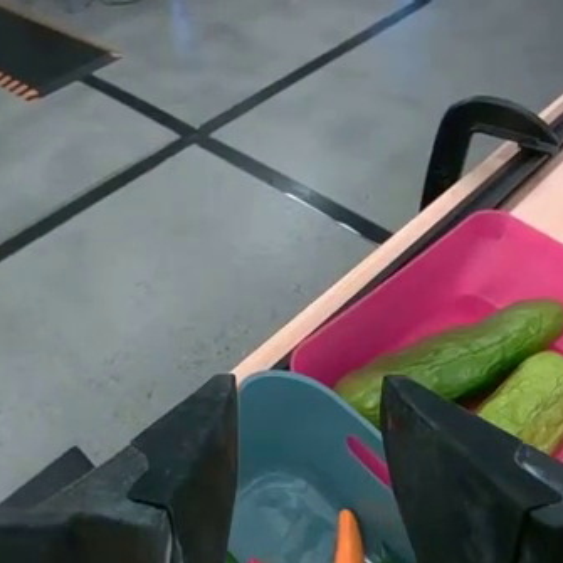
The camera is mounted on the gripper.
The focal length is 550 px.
gap fingertips the teal bin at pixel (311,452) = 17.5 cm
